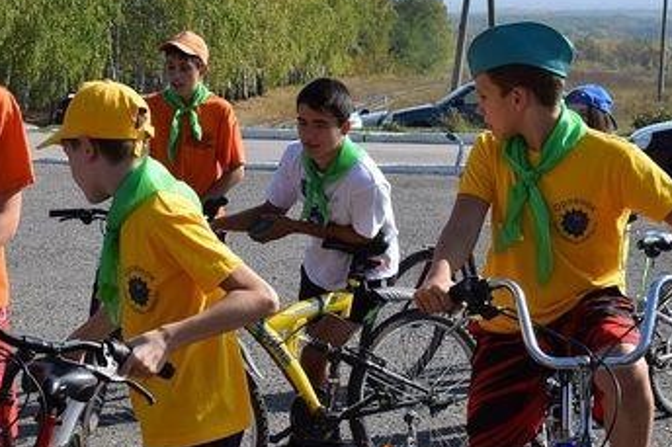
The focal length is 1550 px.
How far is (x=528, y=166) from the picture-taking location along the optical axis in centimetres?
473

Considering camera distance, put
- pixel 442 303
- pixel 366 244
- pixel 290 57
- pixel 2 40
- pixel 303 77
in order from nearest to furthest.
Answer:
pixel 442 303, pixel 366 244, pixel 2 40, pixel 290 57, pixel 303 77

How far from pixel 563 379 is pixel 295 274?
8.73 metres

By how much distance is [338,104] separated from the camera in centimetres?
707

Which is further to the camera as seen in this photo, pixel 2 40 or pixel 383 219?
pixel 2 40

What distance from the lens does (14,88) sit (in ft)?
180

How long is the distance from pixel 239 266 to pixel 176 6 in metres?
53.8

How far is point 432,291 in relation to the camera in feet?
14.1

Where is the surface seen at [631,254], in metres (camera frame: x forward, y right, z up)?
(13.14, 2.44, -0.27)

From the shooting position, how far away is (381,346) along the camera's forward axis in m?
7.35

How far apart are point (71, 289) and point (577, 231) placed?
25.9 feet

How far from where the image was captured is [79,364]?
380 centimetres

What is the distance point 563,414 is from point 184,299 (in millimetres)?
1086

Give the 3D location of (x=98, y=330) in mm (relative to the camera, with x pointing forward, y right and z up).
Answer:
(4360, -671, -303)

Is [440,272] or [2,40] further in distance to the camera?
[2,40]

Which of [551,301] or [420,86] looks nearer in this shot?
[551,301]

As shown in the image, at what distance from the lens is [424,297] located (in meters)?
4.28

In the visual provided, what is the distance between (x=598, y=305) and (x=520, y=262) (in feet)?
0.89

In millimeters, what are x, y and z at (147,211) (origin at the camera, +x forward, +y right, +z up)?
(4095, -497, 32)

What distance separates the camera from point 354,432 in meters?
7.13

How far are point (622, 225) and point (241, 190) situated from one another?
1577 centimetres

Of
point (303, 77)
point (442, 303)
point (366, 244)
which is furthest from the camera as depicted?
point (303, 77)

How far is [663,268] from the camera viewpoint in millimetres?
13395
